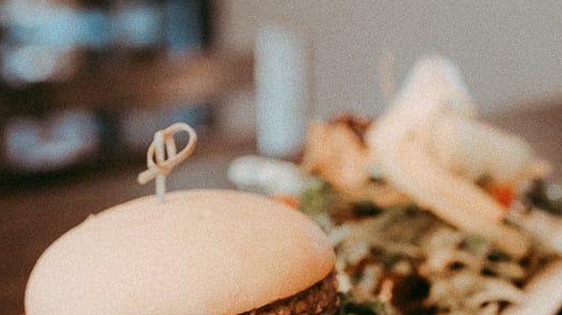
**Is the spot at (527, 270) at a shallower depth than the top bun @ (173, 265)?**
No.

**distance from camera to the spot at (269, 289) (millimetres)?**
552

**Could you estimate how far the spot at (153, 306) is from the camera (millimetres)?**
538

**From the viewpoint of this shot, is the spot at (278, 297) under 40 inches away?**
Yes.

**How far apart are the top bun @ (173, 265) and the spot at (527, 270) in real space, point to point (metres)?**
0.245

